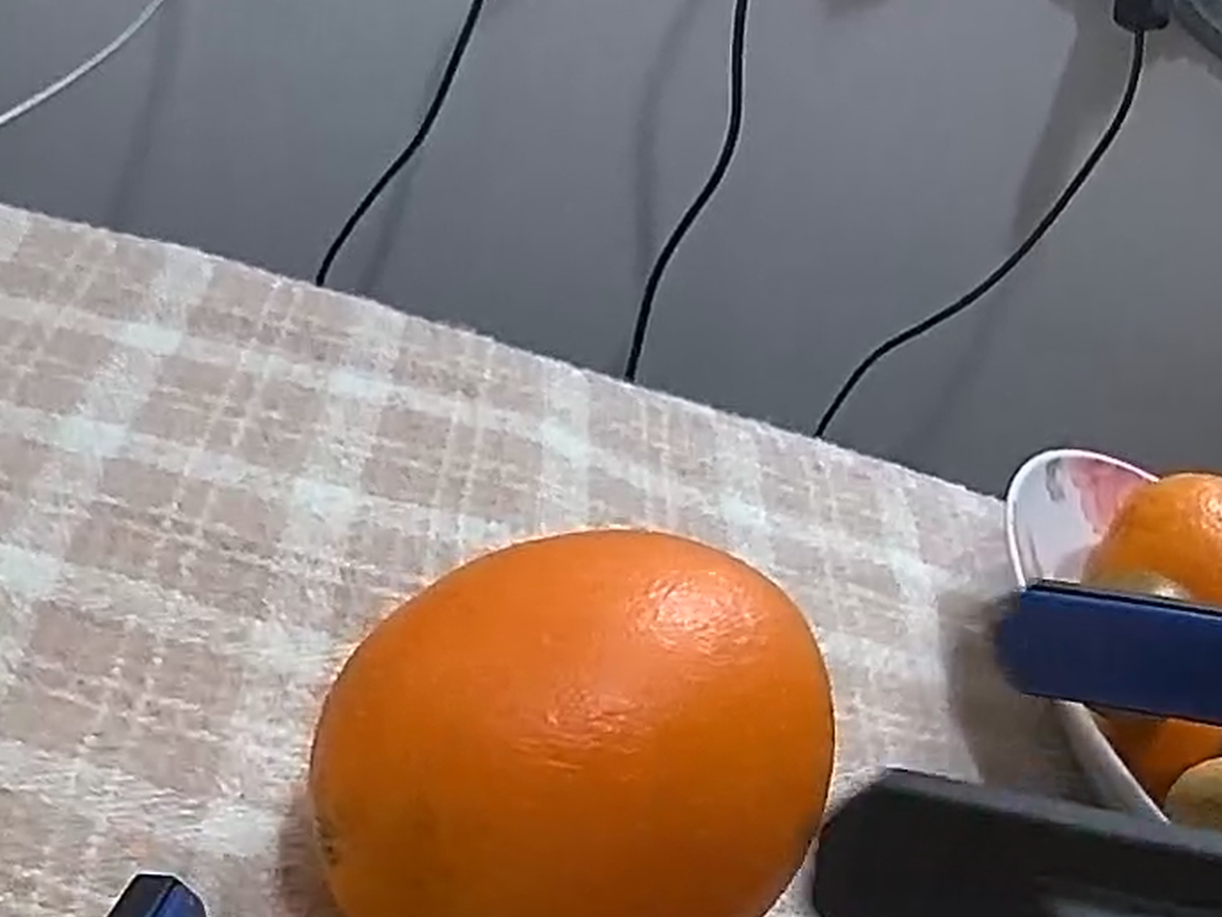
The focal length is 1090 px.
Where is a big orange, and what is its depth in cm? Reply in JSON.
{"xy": [571, 770], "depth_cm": 12.1}
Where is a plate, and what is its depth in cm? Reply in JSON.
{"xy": [1064, 498], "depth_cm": 27.3}
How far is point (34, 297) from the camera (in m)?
0.220
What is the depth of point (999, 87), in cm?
38.8
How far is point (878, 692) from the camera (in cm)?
23.2
